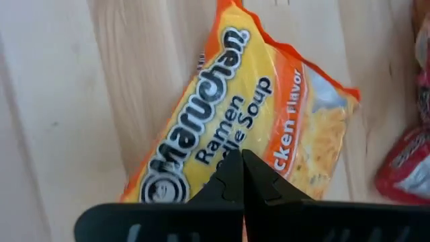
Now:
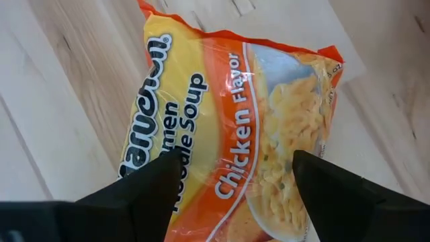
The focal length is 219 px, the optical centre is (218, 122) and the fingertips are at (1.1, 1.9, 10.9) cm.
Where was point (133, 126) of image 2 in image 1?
[186, 107]
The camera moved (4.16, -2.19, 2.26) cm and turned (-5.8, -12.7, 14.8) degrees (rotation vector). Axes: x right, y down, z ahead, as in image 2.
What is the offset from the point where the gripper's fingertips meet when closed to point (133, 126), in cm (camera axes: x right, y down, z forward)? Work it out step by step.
In image 1: (186, 107)
Lens distortion: small
With the camera's turn undone = (186, 107) rotated by (5.8, 12.7, -14.8) degrees = (229, 87)
Shift in x = 229 - 133 = 96 px
Pixels from centre = 229 - 218 = 11 px
Depth = (focal length · move right - pixels from centre · move ahead) / shift = (219 · 4.16 - 11 · 2.26) / 96 = (911.04 - 24.86) / 96 = 886.18 / 96 = 9.2 cm
Right of the camera = (x - centre x) · depth / focal length = (133 - 218) · 9.2 / 219 = -3.6 cm
Down from the camera = (y - centre y) · depth / focal length = (126 - 122) · 9.2 / 219 = 0.2 cm
From the fingertips = (right, down, depth) - fingertips = (-3.6, 0.2, 9.2) - (1.1, 1.9, 10.9) = (-4.7, -1.7, -1.7) cm
Between the fingers? no
